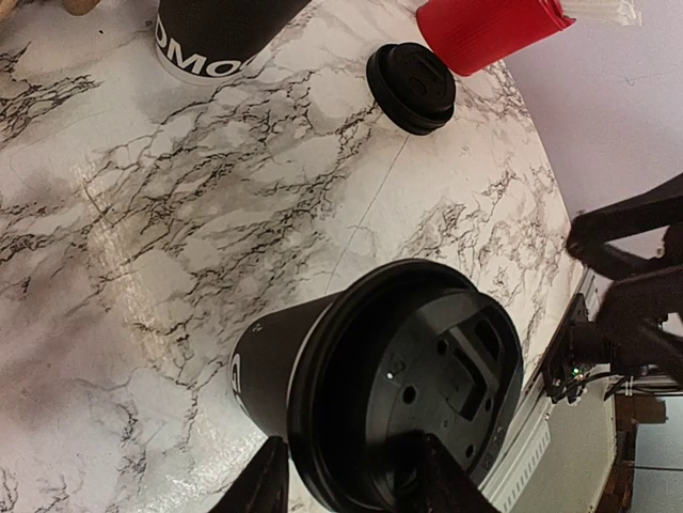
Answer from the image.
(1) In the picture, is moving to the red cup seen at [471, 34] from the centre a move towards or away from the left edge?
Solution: away from
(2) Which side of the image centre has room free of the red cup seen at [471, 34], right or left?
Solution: left
